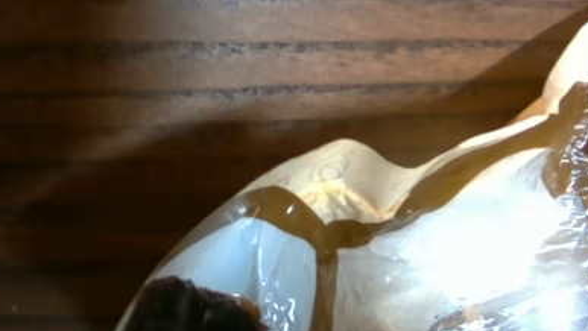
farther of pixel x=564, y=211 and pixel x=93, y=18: Pixel x=564, y=211
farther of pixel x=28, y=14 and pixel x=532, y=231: Pixel x=532, y=231
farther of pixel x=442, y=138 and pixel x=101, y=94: Pixel x=442, y=138
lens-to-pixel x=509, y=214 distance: 87 mm
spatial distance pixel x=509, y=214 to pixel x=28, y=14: 81 mm
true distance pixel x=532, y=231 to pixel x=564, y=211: 7 mm
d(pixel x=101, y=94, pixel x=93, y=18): 11 mm
